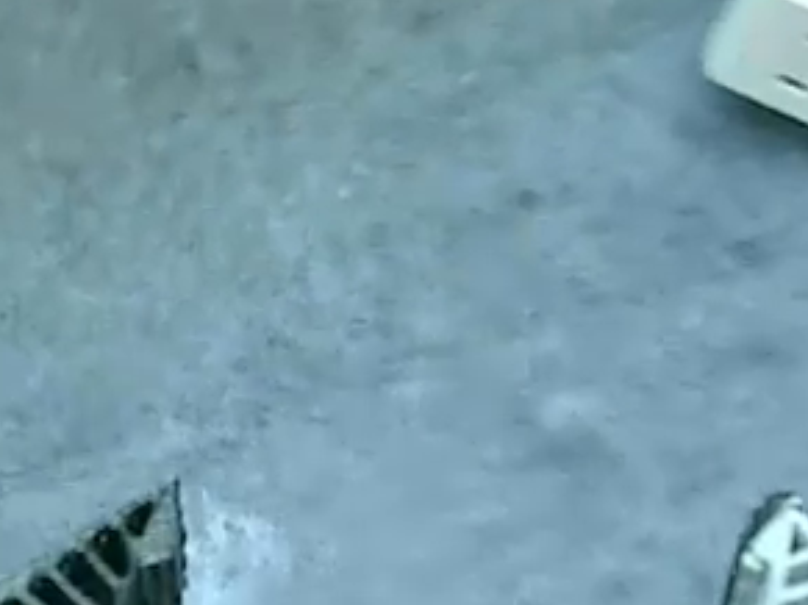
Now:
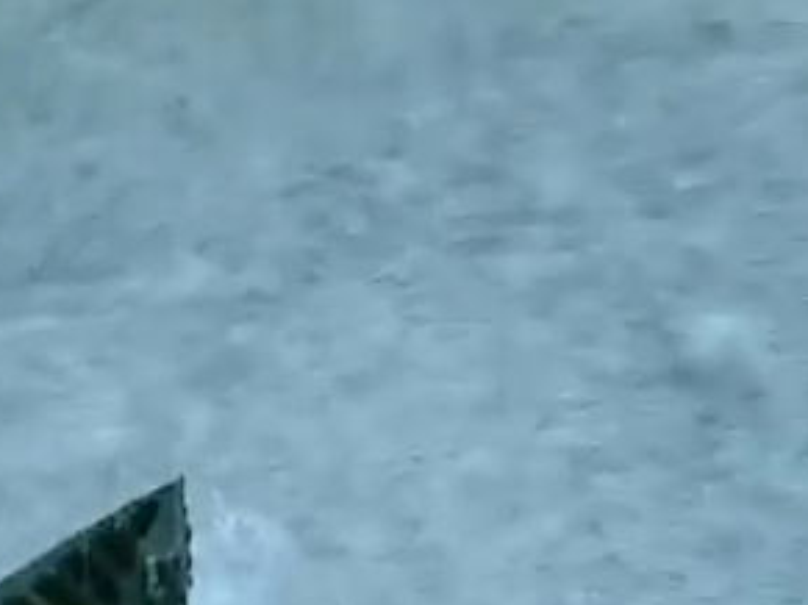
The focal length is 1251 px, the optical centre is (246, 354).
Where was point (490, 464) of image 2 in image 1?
[419, 549]
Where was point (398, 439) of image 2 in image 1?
[345, 540]
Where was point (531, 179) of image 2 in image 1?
[411, 325]
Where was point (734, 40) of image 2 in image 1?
[539, 205]
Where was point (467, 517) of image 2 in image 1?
[409, 596]
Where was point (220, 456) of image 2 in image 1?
[211, 576]
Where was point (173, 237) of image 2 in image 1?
[158, 410]
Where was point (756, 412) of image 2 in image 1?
[616, 476]
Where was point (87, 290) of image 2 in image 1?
[99, 460]
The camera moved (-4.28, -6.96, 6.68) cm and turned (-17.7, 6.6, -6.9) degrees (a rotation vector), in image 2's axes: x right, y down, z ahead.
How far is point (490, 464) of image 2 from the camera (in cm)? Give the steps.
In image 1: (419, 549)
Lens distortion: small
With the camera's turn undone = (419, 549) rotated by (17.7, -6.6, 6.9) degrees = (272, 171)
Disparity in y = 171 − 464 = -293 px
Pixels from centre = 171 − 354 = -183 px
Depth = (focal length × move down − pixels from centre × move ahead) ÷ disparity = (1251 × (-6.96) − (-183) × 6.68) ÷ (-293) = (-8706.96 − (-1222.44)) ÷ (-293) = -7484.52 ÷ (-293) = 25.5 cm
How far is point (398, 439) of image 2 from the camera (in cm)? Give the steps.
In image 1: (345, 540)
Lens distortion: small
With the camera's turn undone = (345, 540) rotated by (17.7, -6.6, 6.9) degrees = (200, 153)
Disparity in y = 153 − 439 = -286 px
Pixels from centre = 153 − 354 = -201 px
Depth = (focal length × move down − pixels from centre × move ahead) ÷ disparity = (1251 × (-6.96) − (-201) × 6.68) ÷ (-286) = (-8706.96 − (-1342.68)) ÷ (-286) = -7364.28 ÷ (-286) = 25.7 cm
